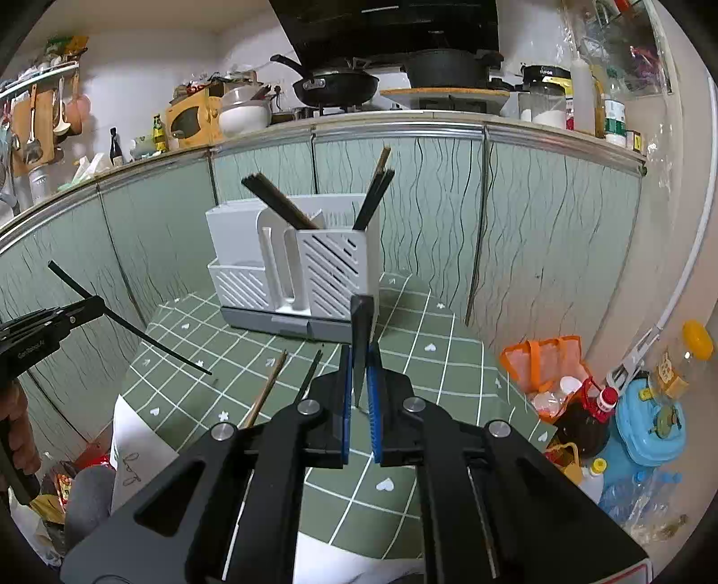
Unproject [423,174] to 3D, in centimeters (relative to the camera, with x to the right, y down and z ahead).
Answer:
(16.1, -27.0, 61.0)

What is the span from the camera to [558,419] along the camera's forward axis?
1.340ft

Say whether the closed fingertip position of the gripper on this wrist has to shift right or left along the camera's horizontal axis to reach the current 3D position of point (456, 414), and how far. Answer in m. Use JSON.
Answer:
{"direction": "right", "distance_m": 0.106}

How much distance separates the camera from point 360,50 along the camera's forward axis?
877mm

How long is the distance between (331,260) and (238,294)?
6.37 inches

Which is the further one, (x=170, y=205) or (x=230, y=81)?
(x=230, y=81)

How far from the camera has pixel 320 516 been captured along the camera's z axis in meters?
0.18

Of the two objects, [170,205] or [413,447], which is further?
[170,205]

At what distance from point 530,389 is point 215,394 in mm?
642

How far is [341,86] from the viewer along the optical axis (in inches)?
29.58

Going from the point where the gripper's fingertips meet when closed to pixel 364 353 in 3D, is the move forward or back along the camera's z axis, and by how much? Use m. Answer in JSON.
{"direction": "back", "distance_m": 0.022}

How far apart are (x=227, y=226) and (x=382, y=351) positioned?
0.27m

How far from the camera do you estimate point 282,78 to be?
43.99 inches

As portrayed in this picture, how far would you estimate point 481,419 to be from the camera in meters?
0.25

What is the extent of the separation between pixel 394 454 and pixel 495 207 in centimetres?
63.2

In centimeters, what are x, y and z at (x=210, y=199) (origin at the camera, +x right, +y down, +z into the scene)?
(-54.3, -32.8, 89.3)

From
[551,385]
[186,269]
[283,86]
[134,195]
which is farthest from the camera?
[283,86]

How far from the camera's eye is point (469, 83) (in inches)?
24.19

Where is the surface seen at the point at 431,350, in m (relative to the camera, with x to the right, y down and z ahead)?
(0.101, 0.084, 0.356)

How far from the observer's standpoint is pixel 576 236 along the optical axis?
50.1 centimetres

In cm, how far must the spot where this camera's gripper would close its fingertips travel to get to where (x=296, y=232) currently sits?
20.9

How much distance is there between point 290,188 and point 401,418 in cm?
79.9

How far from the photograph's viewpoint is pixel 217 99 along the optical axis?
35.08 inches

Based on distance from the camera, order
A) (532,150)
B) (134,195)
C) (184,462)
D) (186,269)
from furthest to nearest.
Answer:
1. (186,269)
2. (134,195)
3. (532,150)
4. (184,462)

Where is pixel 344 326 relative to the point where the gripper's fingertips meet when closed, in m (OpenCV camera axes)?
(-0.016, 0.013, 0.224)

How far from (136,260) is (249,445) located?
879mm

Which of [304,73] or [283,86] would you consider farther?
[283,86]
